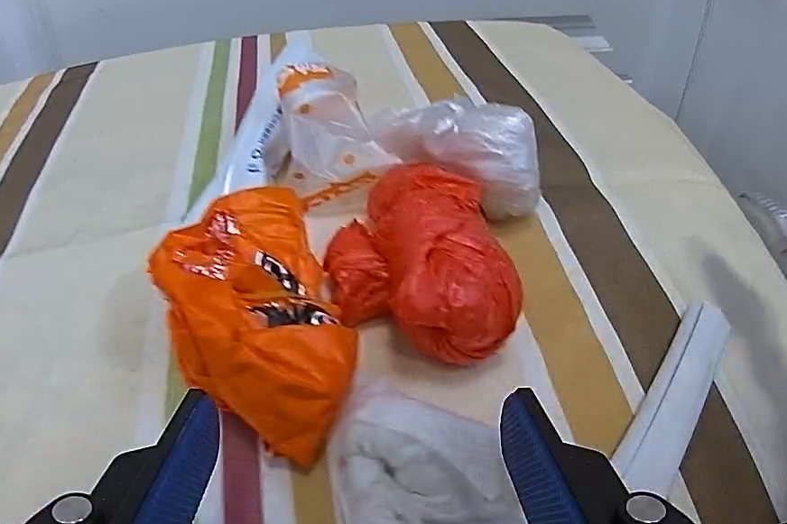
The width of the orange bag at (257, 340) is 4.8 centimeters.
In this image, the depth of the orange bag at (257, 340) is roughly 15.1 centimeters.
